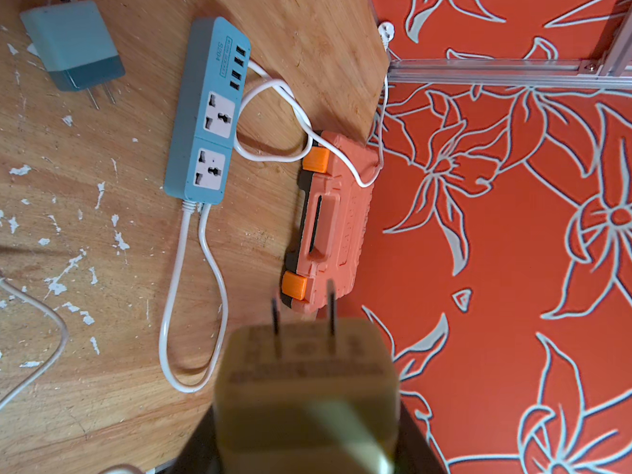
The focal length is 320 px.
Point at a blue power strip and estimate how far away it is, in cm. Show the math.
Pixel: (219, 46)
Edges: (178, 104), (238, 115)
Apparent span = sqrt((238 - 178)^2 + (115 - 104)^2) = 61 px
True span: about 5.6 cm
Distance = focal length * true span / apparent span = 320 * 5.6 / 61 = 29.4 cm
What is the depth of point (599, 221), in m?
0.566
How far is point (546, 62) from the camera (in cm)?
63.8
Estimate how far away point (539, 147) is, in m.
0.634
